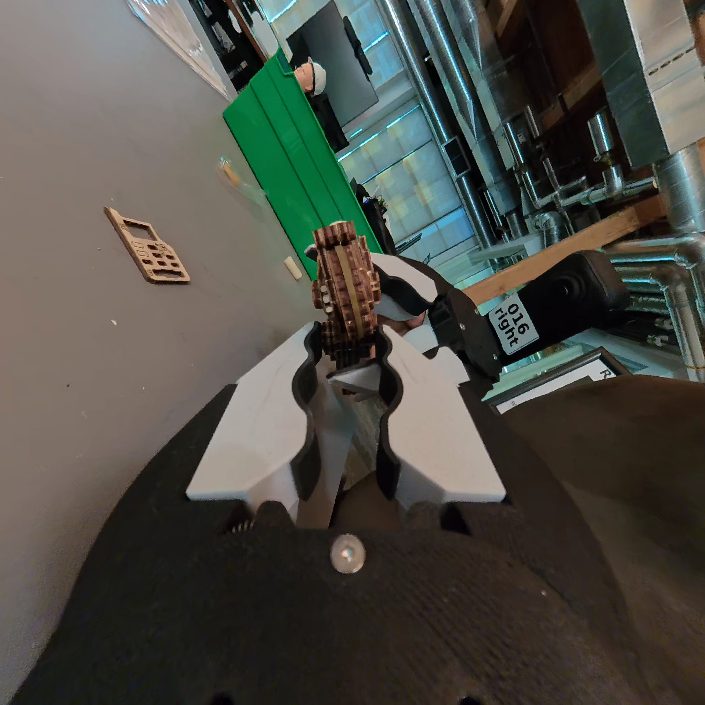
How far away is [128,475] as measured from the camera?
98 mm

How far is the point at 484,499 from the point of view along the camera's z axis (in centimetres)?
6.3

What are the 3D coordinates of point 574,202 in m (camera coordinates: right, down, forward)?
(2.215, -1.491, 2.947)

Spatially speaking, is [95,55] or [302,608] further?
[95,55]

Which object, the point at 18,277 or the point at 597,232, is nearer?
the point at 18,277

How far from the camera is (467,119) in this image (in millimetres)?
4165

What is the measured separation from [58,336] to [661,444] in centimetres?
32.9

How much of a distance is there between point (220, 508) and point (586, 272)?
0.710 feet

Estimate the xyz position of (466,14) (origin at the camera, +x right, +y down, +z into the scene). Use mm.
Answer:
(1262, -3750, 3286)

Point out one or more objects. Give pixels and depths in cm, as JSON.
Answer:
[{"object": "green bin", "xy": [290, 160], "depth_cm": 37.0}, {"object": "small punched sheet", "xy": [147, 246], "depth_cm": 14.9}]

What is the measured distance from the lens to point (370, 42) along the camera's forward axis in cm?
492.7

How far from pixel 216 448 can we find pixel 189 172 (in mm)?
247

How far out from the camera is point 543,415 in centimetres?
27.3

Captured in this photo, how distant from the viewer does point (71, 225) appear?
120 mm

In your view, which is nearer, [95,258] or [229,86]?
[95,258]

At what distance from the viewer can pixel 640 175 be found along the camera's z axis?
2401 mm

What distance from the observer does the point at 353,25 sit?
4.806m

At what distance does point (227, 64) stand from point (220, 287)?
3134 mm
